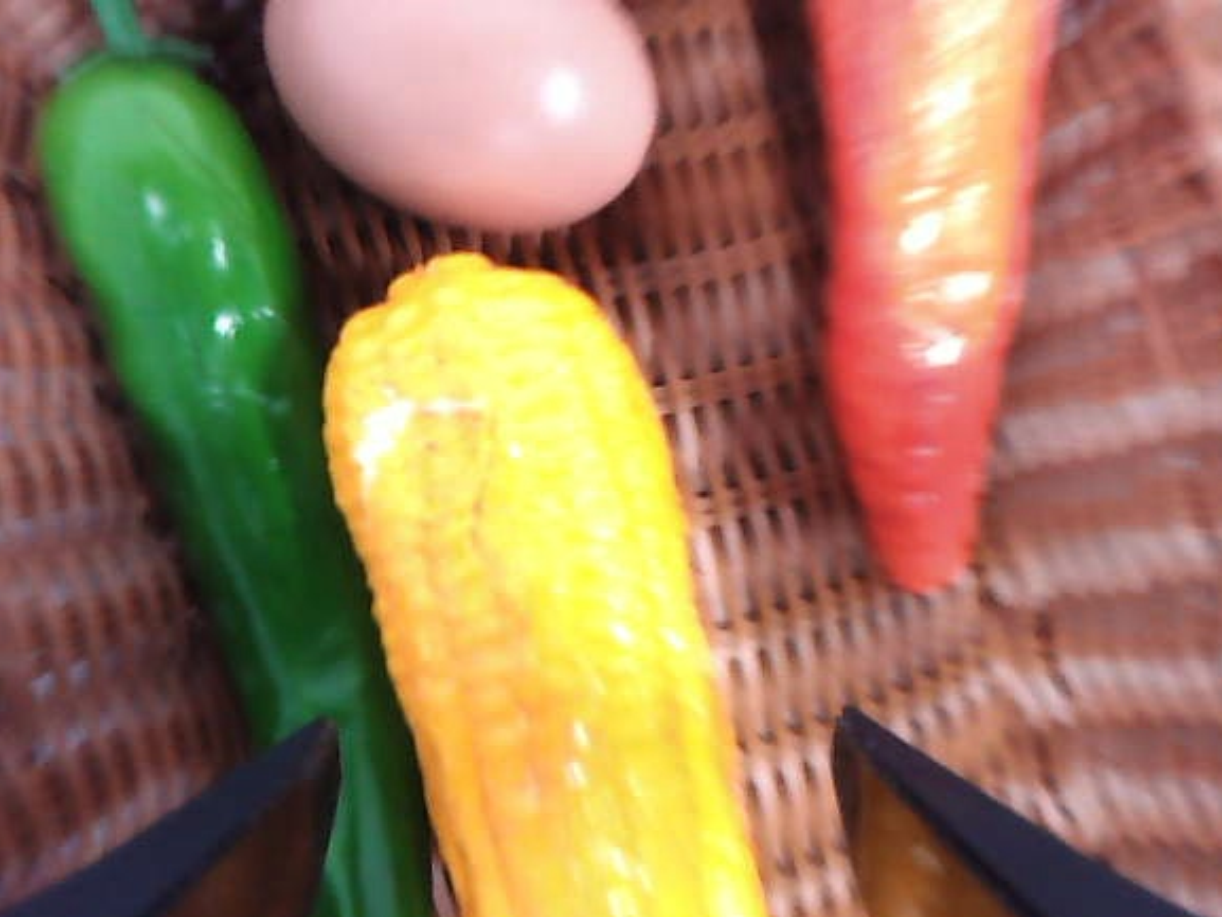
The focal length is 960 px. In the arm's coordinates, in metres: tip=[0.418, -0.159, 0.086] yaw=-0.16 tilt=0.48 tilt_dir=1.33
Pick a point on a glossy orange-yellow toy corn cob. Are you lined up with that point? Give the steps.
Glossy orange-yellow toy corn cob: at (532, 657)
Spot straight below the gripper: (597, 739)
Error right in the picture ≈ -0.008 m
Error up in the picture ≈ 0.011 m
Picture right, in the arm's axes = (cos(yaw), sin(yaw)) = (cos(-0.16), sin(-0.16)) = (0.987, -0.159)
Picture up, in the arm's axes = (-sin(yaw), cos(yaw)) = (0.159, 0.987)
Move = error right × picture right + error up × picture up = -0.008 × (0.987, -0.159) + 0.011 × (0.159, 0.987) = (-0.006, 0.012) m
Goal = tip + move = (0.418, -0.159) + (-0.006, 0.012) = (0.412, -0.147) m
Length of the move = √((-0.006)² + 0.012²) = 0.013 m
Lined up (within 0.02 m)? 0.013 < 0.02, so yes
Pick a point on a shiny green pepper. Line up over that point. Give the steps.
Shiny green pepper: at (214, 424)
Spot straight below the gripper: (597, 739)
Error right in the picture ≈ -0.055 m
Error up in the picture ≈ 0.045 m
Picture right, in the arm's axes = (cos(yaw), sin(yaw)) = (cos(-0.16), sin(-0.16)) = (0.987, -0.159)
Picture up, in the arm's axes = (-sin(yaw), cos(yaw)) = (0.159, 0.987)
Move = error right × picture right + error up × picture up = -0.055 × (0.987, -0.159) + 0.045 × (0.159, 0.987) = (-0.047, 0.053) m
Goal = tip + move = (0.418, -0.159) + (-0.047, 0.053) = (0.371, -0.106) m
Length of the move = √((-0.047)² + 0.053²) = 0.071 m
Lined up before moving (within 0.02 m)? 0.071 ≥ 0.02, so no
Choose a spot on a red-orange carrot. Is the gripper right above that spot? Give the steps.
Red-orange carrot: at (924, 276)
Spot straight below the gripper: (597, 739)
Error right in the picture ≈ 0.051 m
Error up in the picture ≈ 0.067 m
Picture right, in the arm's axes = (cos(yaw), sin(yaw)) = (cos(-0.16), sin(-0.16)) = (0.987, -0.159)
Picture up, in the arm's axes = (-sin(yaw), cos(yaw)) = (0.159, 0.987)
Move = error right × picture right + error up × picture up = 0.051 × (0.987, -0.159) + 0.067 × (0.159, 0.987) = (0.061, 0.058) m
Goal = tip + move = (0.418, -0.159) + (0.061, 0.058) = (0.479, -0.101) m
Length of the move = √(0.061² + 0.058²) = 0.084 m
Lined up (within 0.02 m)? 0.084 ≥ 0.02, so no
